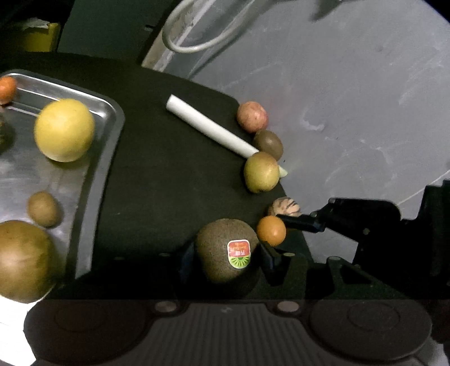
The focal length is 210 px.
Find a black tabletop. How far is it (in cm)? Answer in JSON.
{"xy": [169, 174], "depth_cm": 23.3}
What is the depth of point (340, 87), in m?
0.300
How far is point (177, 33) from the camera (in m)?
0.464
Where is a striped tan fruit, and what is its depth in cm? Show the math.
Pixel: (285, 207)
Edges: (270, 205), (299, 206)
Size in the image = sqrt((299 - 270)^2 + (206 - 205)^2) = 29 px
Actual size: about 4.2 cm
Distance = focal length * actual size / size in the image = 210 * 4.2 / 29 = 30.4 cm
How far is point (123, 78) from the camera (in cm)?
25.2
